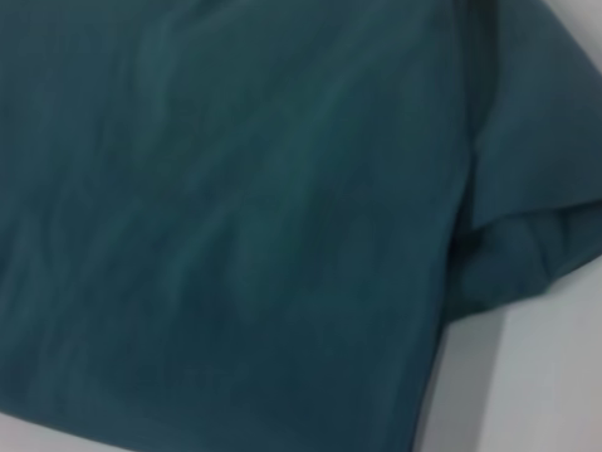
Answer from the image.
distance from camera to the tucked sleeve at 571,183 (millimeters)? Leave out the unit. 279
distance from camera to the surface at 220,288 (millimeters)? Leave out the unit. 285
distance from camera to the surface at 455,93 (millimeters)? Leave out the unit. 311
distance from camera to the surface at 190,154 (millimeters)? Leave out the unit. 333
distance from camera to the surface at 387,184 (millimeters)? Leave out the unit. 300
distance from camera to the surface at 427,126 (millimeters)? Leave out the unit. 308
